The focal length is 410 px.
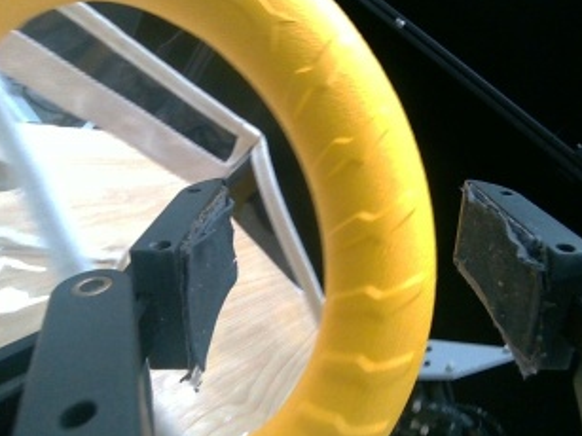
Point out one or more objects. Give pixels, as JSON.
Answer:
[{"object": "yellow ring", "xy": [374, 224]}]

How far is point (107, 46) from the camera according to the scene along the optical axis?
0.812 ft

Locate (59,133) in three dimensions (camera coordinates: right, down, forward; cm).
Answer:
(-26.0, -9.5, 48.2)

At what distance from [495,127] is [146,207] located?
0.86m

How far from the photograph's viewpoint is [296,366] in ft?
1.39

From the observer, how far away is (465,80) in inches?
39.22

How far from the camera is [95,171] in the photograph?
0.47 metres

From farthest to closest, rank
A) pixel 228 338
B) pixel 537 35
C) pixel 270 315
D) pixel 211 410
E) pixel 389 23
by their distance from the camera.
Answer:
1. pixel 389 23
2. pixel 537 35
3. pixel 270 315
4. pixel 228 338
5. pixel 211 410

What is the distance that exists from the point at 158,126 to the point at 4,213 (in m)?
0.17

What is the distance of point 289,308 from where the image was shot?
0.49 metres

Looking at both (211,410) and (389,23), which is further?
(389,23)

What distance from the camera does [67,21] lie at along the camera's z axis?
0.774 ft

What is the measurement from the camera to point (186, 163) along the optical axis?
0.29m

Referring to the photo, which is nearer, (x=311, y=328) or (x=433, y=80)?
(x=311, y=328)

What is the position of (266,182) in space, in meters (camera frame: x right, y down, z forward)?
(-0.015, -0.022, 0.260)

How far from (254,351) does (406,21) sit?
965mm

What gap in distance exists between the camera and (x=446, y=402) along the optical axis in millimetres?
296

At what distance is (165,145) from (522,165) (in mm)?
939
